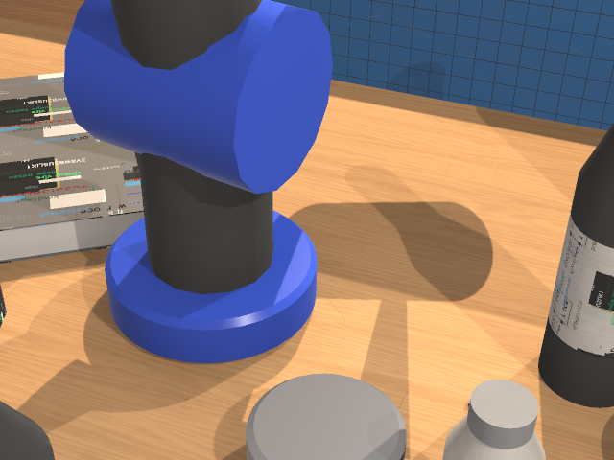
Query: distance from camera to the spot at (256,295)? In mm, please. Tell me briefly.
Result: Estimated at 596 mm.
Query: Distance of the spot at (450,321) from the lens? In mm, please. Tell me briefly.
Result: 632 mm from the camera.
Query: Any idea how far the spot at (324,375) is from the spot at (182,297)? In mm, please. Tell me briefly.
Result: approx 108 mm
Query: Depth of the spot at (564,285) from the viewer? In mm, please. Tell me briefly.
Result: 545 mm from the camera.
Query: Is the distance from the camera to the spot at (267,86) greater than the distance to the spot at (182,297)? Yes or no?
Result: No
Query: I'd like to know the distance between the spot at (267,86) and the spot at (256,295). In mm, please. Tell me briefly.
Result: Looks like 146 mm.
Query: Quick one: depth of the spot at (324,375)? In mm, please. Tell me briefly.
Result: 540 mm from the camera.
